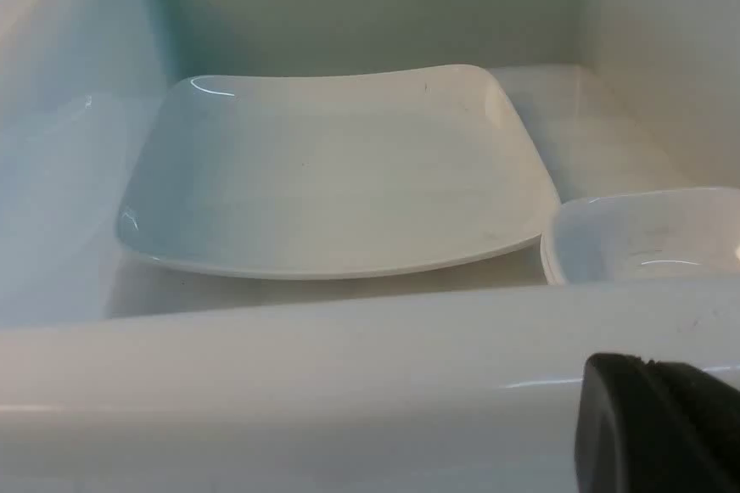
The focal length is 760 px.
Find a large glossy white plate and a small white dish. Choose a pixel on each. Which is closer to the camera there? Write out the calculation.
Large glossy white plate: pixel (327, 176), depth: about 46.6 cm
Small white dish: pixel (709, 230), depth: about 36.0 cm
Depths: 36.0 < 46.6
Answer: small white dish
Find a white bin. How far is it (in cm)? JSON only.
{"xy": [686, 36], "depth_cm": 43.9}
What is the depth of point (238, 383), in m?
0.135
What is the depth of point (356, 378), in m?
0.135
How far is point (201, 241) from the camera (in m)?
0.406
